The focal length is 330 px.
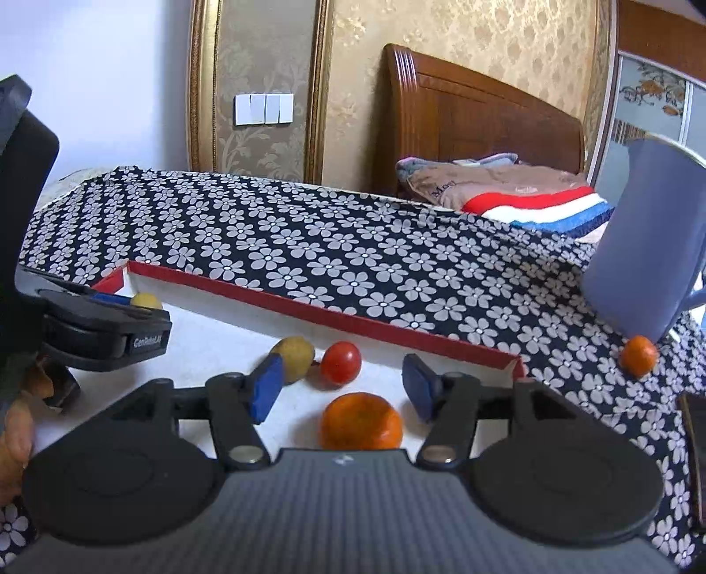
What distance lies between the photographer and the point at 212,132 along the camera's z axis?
794mm

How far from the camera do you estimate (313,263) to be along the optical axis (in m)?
0.34

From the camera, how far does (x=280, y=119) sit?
878 millimetres

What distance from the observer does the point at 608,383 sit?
0.22m

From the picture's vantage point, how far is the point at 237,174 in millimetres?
909

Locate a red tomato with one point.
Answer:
(340, 362)

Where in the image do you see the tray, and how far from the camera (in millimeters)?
[353, 320], 213 millimeters

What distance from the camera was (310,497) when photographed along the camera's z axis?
1.81 inches

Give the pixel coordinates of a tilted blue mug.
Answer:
[649, 247]

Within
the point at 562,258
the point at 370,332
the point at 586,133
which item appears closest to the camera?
the point at 370,332

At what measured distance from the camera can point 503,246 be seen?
0.41 metres

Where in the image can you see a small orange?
(639, 356)

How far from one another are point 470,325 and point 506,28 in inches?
65.04

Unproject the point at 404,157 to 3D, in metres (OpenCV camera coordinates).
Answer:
(0.206, -0.411, 1.039)

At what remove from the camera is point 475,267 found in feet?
1.20

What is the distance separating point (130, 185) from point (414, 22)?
3.617 feet

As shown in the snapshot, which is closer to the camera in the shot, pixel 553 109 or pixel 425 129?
pixel 425 129

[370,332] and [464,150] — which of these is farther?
[464,150]

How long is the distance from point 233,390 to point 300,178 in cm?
101.0

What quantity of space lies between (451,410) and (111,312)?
0.437 feet

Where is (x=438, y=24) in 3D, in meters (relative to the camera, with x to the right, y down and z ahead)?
(0.374, -1.003, 0.960)
